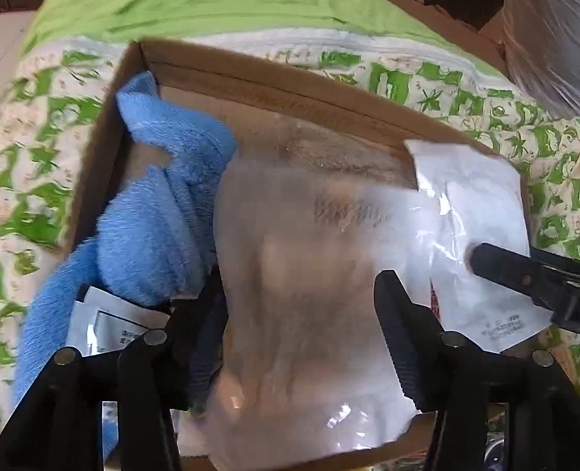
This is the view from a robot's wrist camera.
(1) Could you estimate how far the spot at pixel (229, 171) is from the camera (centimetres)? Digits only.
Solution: 12.9
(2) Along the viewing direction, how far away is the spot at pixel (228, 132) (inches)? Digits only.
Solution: 5.3
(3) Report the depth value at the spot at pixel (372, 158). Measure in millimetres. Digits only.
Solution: 175
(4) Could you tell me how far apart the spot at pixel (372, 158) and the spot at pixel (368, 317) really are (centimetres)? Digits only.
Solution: 8.7
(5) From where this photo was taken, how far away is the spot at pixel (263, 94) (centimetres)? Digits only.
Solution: 16.5
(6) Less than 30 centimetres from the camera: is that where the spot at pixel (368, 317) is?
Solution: yep
